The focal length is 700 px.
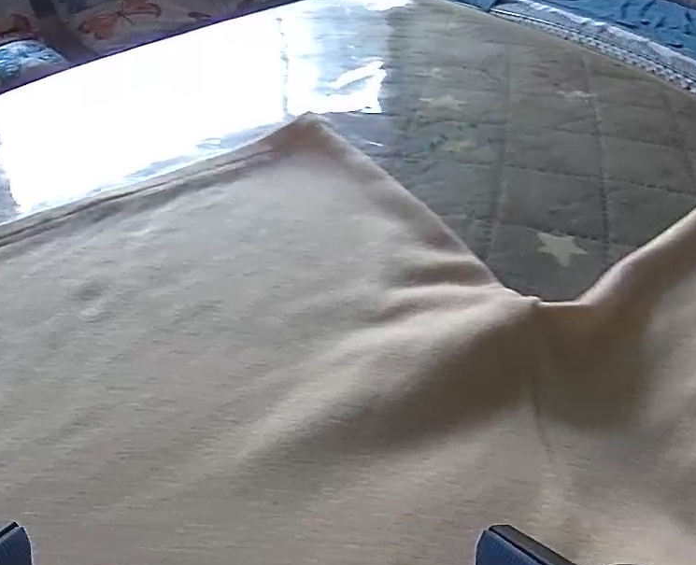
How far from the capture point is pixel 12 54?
1.529 meters

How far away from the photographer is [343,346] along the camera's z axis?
23.7 cm

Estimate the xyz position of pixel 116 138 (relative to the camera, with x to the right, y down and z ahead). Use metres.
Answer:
(-0.143, -0.093, 0.414)

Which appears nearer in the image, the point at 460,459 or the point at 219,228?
the point at 460,459

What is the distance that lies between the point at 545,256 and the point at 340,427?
12.6 centimetres

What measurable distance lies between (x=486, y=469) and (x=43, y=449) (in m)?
0.142

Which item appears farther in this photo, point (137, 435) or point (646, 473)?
point (137, 435)

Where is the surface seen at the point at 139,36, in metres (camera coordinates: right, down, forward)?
(-0.536, -0.671, 1.723)

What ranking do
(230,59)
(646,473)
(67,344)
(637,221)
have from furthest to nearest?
(230,59) → (637,221) → (67,344) → (646,473)

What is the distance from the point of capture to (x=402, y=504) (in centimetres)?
18.5

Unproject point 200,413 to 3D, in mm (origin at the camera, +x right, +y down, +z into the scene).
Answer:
(-47, 42, 218)

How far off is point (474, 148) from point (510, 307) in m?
0.162

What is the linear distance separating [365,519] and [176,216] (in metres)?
0.188

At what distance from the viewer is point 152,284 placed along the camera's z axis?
0.276m

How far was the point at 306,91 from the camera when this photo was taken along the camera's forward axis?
0.444 metres

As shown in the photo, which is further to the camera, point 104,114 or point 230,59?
point 230,59

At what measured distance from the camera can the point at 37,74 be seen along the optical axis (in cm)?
151.3

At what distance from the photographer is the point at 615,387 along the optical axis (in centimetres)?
21.6

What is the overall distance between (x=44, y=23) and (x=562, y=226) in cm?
181.7

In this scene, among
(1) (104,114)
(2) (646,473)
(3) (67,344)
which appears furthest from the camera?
(1) (104,114)

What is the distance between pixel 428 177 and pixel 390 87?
0.125m

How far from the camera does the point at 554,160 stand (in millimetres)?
351

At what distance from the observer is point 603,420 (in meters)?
0.203
